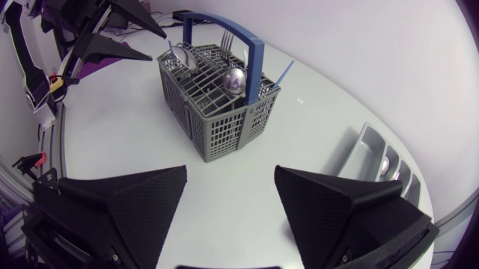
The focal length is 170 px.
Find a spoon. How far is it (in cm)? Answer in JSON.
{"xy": [234, 77], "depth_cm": 20.5}
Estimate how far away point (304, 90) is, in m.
0.51
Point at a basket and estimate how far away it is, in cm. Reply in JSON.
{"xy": [221, 101], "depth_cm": 22.2}
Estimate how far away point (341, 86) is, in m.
0.58
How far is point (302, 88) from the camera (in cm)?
51.3
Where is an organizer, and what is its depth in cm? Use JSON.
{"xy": [373, 161], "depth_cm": 31.2}
